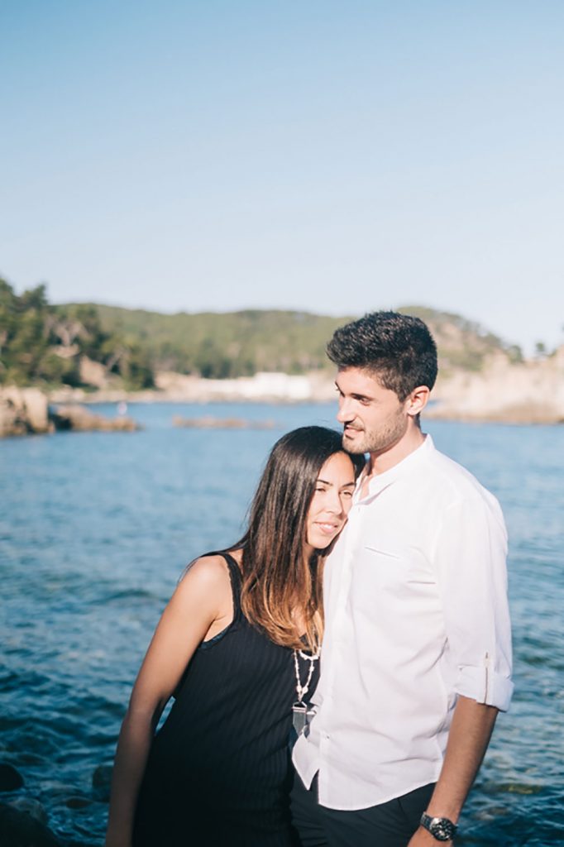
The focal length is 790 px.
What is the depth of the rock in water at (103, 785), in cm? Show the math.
Endpoints: (104, 764), (100, 801)
True size ≈ 31.2 cm
Apparent size = √((104 - 100)² + (801 - 764)²) = 37 px
Distance from the camera = focal length × true size / apparent size = 790 × 31.2 / 37 = 666.2 cm
